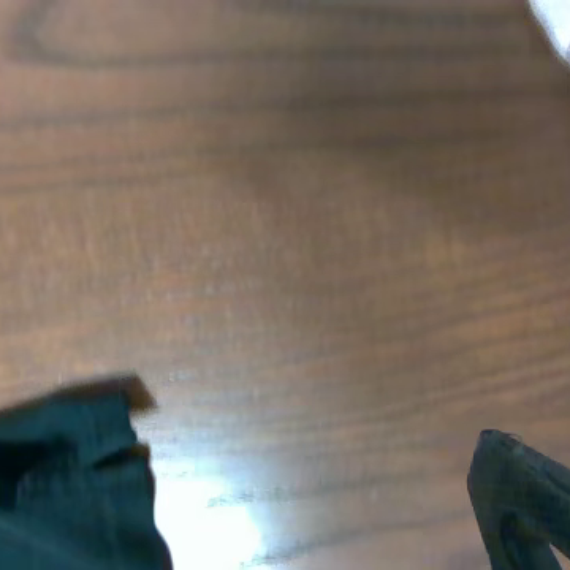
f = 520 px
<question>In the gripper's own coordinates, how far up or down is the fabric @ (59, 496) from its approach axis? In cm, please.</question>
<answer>down by 10.1 centimeters</answer>
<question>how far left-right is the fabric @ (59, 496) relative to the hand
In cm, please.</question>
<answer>left by 6.7 centimeters</answer>
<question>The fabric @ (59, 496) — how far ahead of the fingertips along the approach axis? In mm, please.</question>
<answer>87 millimeters</answer>
